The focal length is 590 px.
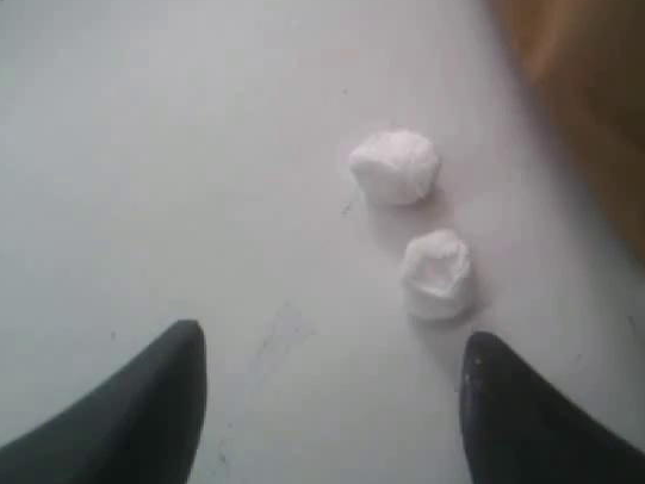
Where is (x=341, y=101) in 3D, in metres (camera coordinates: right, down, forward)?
(0.006, -0.043, 0.178)

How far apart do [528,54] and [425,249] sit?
5.8 centimetres

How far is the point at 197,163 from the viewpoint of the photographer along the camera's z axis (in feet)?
0.574

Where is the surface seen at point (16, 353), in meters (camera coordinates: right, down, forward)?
(-0.084, 0.031, 0.168)

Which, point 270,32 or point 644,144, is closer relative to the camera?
point 644,144

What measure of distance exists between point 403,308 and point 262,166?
0.059m

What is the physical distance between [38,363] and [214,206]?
6.4 cm

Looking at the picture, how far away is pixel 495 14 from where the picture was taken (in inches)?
7.20

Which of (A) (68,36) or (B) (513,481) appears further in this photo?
(A) (68,36)

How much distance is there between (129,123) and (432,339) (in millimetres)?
110

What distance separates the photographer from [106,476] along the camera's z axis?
0.072 metres

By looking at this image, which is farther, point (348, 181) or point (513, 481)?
point (348, 181)

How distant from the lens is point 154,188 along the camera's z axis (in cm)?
17.4

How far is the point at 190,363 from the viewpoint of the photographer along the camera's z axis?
106mm

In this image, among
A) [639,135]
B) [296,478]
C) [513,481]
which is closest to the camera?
[513,481]

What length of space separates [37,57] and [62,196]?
1.72 inches

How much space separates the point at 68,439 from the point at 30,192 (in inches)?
4.64

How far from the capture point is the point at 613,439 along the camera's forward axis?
8.2 centimetres

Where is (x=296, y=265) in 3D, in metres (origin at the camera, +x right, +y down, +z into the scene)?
(-0.008, 0.007, 0.172)

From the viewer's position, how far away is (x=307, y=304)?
17.0 cm

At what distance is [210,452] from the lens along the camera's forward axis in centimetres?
16.5

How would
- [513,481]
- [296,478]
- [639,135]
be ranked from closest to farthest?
[513,481]
[639,135]
[296,478]

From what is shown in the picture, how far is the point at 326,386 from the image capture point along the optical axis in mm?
168
